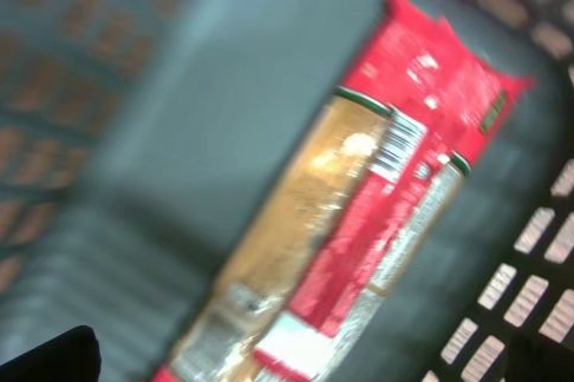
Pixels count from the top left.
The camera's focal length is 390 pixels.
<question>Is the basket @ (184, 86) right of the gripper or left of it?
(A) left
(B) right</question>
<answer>A</answer>
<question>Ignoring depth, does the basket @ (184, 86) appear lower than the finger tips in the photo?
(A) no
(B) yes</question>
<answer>A</answer>
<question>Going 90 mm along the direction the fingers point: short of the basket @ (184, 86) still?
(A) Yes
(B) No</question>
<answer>A</answer>
